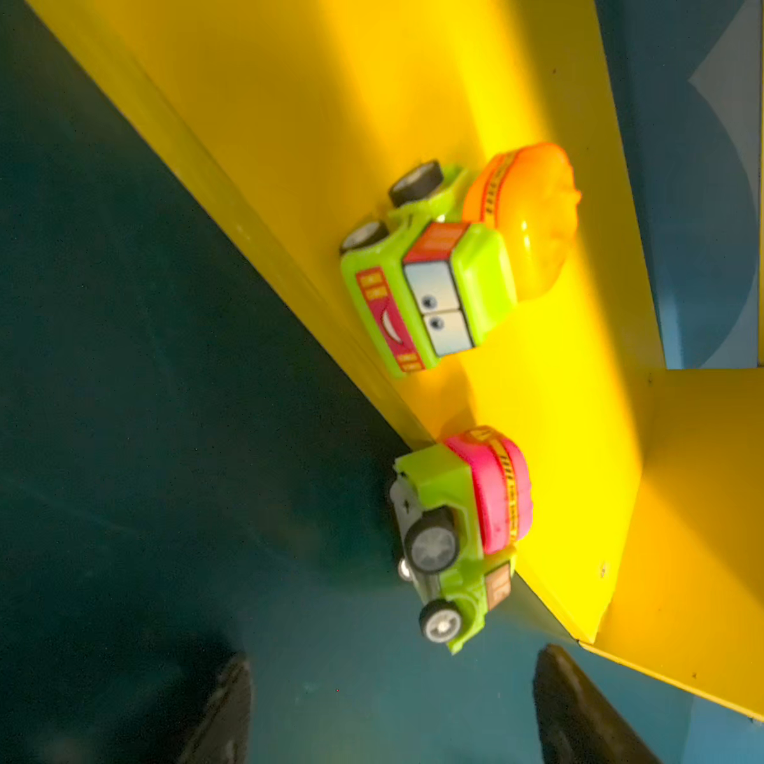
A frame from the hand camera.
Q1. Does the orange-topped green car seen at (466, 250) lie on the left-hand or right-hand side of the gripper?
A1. I'd say right.

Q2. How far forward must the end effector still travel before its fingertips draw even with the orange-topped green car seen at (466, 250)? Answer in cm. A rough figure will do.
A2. 2 cm.

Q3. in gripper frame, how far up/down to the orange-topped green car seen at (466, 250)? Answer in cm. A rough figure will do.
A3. Go 8 cm up.

